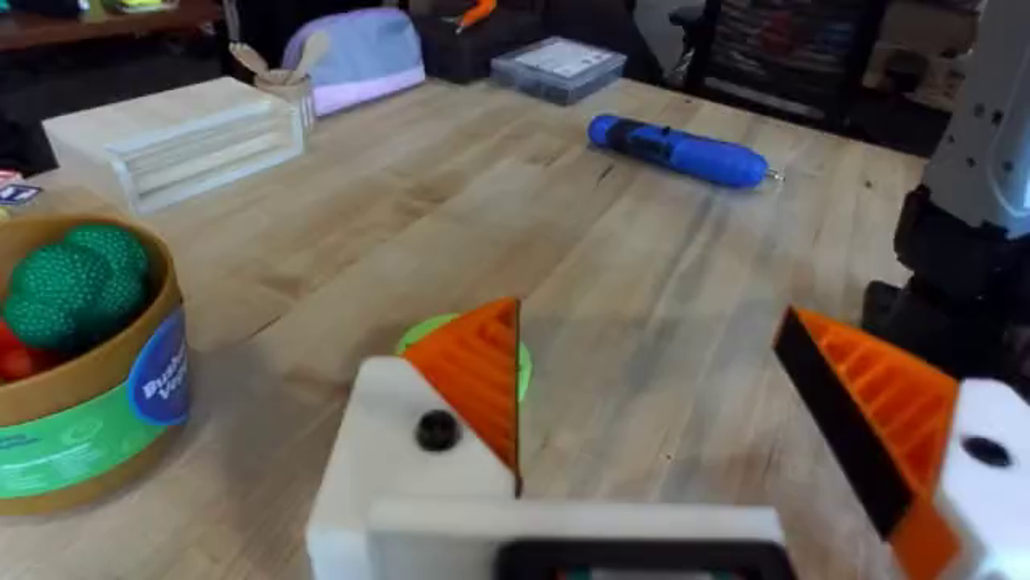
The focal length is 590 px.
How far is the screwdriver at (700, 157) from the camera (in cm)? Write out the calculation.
Physical span ≈ 23.8 cm
Edges: (587, 131), (782, 177)
Span in pixels = √((782 − 587)² + (177 − 131)²) = 200 px
Distance = focal length × physical span / span in pixels = 590 × 23.8 / 200 = 70.2 cm
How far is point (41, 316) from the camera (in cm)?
27.3
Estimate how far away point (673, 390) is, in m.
0.40
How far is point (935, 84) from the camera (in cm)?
180.2
